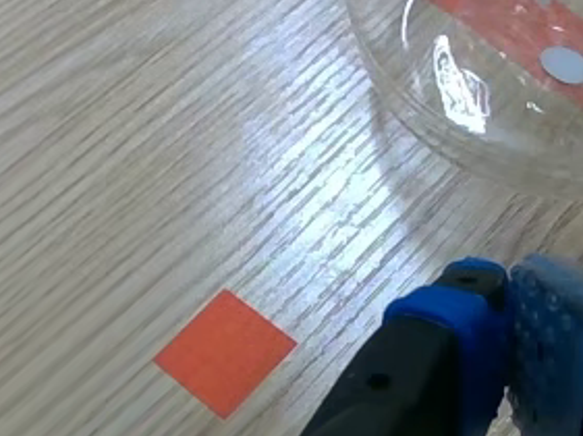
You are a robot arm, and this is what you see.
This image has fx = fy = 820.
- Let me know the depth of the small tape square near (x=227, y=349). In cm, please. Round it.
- approximately 16 cm
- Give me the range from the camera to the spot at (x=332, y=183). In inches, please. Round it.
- approximately 7 in
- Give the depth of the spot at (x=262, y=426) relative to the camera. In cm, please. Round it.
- approximately 15 cm
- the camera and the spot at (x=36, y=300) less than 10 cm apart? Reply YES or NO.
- NO
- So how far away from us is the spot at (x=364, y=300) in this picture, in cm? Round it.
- approximately 16 cm
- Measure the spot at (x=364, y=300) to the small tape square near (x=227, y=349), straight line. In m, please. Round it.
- approximately 0.03 m
